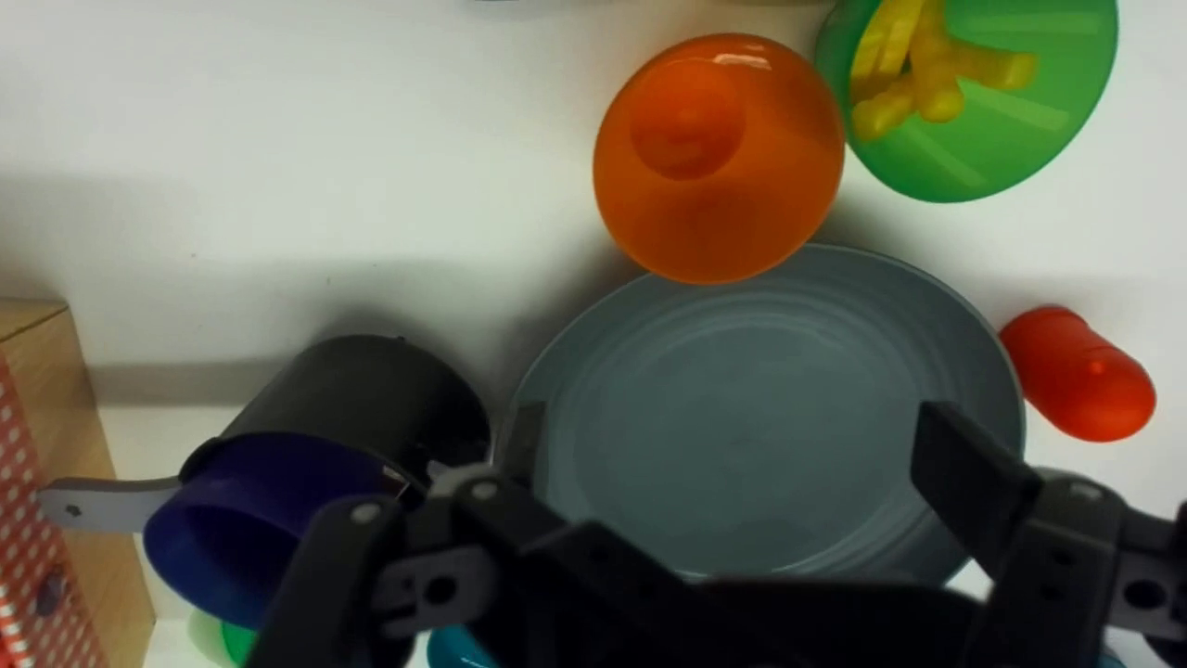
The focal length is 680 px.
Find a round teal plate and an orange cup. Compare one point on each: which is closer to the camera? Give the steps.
Round teal plate: pixel (731, 395), depth ≈ 34.3 cm
Orange cup: pixel (719, 149), depth ≈ 28.5 cm
Comparison: 28.5 < 34.3
Closer: orange cup
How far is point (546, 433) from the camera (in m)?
0.34
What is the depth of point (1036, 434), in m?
0.36
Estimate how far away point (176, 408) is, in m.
0.35
